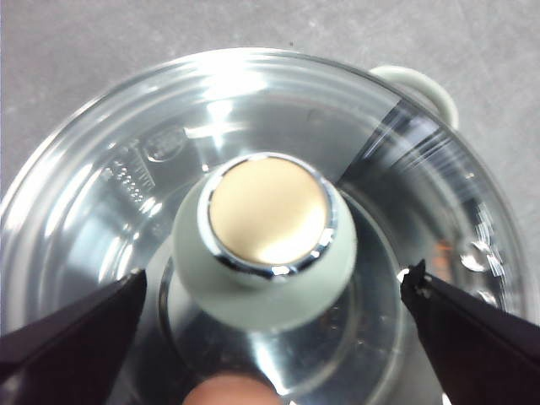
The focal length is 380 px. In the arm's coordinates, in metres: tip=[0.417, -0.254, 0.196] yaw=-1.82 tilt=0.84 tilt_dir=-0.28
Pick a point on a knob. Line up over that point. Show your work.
Knob: at (268, 212)
Where the gripper would land: (275, 280)
Offset right in the picture ≈ -0.002 m
Offset up in the picture ≈ 0.021 m
Picture right, in the arm's axes = (cos(yaw), sin(yaw)) = (cos(-1.82), sin(-1.82)) = (-0.247, -0.969)
Picture up, in the arm's axes = (-sin(yaw), cos(yaw)) = (0.969, -0.247)
Move = offset right · picture right + offset up · picture up = -0.002 · (-0.247, -0.969) + 0.021 · (0.969, -0.247) = (0.021, -0.003) m
Goal = tip + move = (0.417, -0.254) + (0.021, -0.003) = (0.438, -0.257) m
Distance to move = √(0.021² + (-0.003)²) = 0.021 m
Lined up already (within 0.02 m)? 0.021 ≥ 0.02, so no
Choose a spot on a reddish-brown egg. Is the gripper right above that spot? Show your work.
Reddish-brown egg: at (229, 392)
Where the gripper would land: (275, 280)
Offset right in the picture ≈ -0.022 m
Offset up in the picture ≈ -0.032 m
Picture right, in the arm's axes = (cos(yaw), sin(yaw)) = (cos(-1.82), sin(-1.82)) = (-0.247, -0.969)
Picture up, in the arm's axes = (-sin(yaw), cos(yaw)) = (0.969, -0.247)
Move = offset right · picture right + offset up · picture up = -0.022 · (-0.247, -0.969) + (-0.032) · (0.969, -0.247) = (-0.026, 0.029) m
Goal = tip + move = (0.417, -0.254) + (-0.026, 0.029) = (0.391, -0.225) m
Distance to move = √((-0.026)² + 0.029²) = 0.039 m
Lined up (within 0.02 m)? 0.039 ≥ 0.02, so no
